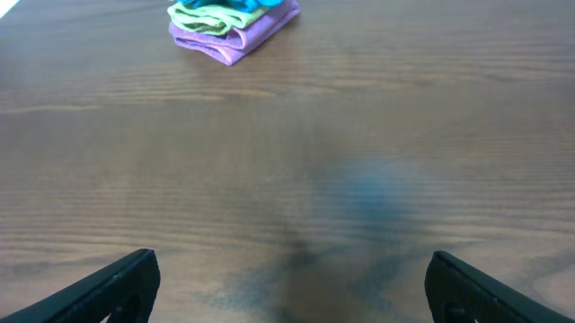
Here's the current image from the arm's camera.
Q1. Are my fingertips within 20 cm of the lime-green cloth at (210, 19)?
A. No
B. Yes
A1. A

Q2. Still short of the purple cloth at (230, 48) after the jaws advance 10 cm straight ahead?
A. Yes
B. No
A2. A

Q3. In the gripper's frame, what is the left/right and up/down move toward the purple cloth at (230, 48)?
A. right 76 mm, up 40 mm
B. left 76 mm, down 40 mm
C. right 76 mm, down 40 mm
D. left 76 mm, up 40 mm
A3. D

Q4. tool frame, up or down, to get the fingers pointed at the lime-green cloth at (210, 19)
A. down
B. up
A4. B

